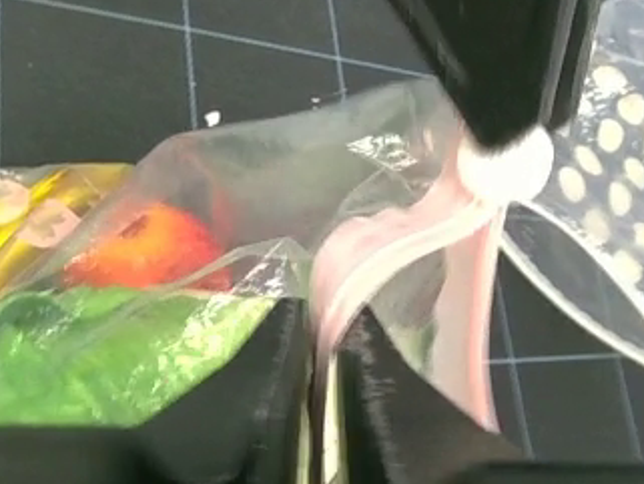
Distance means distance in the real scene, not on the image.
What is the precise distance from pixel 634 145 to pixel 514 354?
0.805 feet

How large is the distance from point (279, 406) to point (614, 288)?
48.8cm

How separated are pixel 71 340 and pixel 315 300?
0.318ft

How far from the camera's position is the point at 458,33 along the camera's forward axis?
0.134 meters

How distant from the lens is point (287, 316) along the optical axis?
0.416ft

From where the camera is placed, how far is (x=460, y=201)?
143mm

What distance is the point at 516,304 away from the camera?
0.545m

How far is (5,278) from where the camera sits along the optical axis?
26.5 cm

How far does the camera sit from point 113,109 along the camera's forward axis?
431 mm

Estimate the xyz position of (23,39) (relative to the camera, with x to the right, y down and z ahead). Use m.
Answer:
(-0.159, -0.108, 0.416)

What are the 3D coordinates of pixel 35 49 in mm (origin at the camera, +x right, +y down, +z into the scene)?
(-153, -103, 418)

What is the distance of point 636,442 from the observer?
56.6 centimetres

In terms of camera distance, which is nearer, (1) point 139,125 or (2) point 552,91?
(2) point 552,91

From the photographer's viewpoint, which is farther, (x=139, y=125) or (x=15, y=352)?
(x=139, y=125)

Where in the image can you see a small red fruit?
(139, 250)

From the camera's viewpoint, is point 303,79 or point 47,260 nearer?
point 47,260

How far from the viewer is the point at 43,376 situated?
0.654ft

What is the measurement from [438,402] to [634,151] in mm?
628
